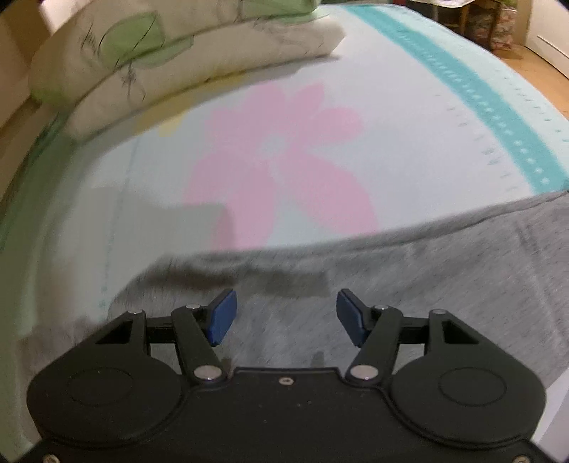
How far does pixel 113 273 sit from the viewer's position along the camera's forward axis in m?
0.261

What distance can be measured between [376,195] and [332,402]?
22.9 centimetres

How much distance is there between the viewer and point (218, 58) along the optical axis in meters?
0.399

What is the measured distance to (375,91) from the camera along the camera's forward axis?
13.78 inches

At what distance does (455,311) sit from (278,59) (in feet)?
1.575

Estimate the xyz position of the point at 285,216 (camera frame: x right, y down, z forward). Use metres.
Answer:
(-0.003, -0.018, 0.259)

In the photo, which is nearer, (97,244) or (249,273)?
(249,273)

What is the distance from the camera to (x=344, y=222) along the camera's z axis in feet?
0.801

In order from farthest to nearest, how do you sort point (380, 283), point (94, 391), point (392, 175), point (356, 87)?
point (356, 87) > point (392, 175) > point (380, 283) > point (94, 391)

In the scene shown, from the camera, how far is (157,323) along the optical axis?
0.089 metres

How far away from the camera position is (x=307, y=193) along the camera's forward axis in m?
0.269

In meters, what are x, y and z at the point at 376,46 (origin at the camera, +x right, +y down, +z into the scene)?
(0.188, -0.405, 0.447)

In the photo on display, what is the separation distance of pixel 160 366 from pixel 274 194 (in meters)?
0.231

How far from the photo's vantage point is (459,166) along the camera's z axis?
0.835 feet

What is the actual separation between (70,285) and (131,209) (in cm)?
13.9

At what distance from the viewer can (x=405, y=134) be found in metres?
0.292

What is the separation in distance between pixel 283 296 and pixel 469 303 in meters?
0.156

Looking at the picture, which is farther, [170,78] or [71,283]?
[170,78]

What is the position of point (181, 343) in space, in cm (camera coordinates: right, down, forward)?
(-3.3, 3.3, 7.3)

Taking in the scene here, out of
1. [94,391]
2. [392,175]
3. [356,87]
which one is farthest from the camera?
[356,87]

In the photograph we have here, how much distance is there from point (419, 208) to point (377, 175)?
0.188ft

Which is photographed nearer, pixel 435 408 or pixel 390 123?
pixel 435 408

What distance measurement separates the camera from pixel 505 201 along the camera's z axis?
0.722ft
